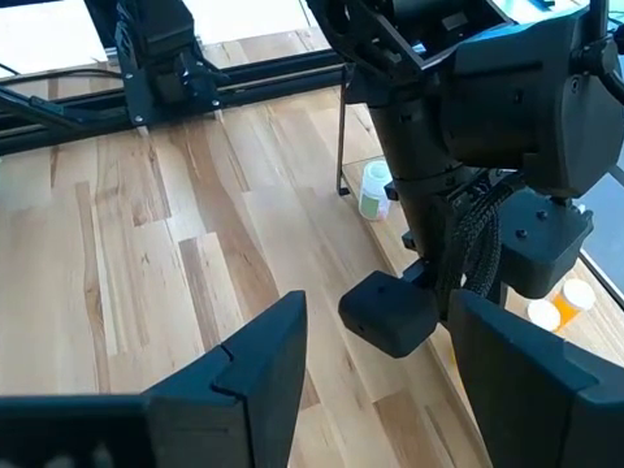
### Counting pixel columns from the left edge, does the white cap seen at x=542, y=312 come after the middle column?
yes

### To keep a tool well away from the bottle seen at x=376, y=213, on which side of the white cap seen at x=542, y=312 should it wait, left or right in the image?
right

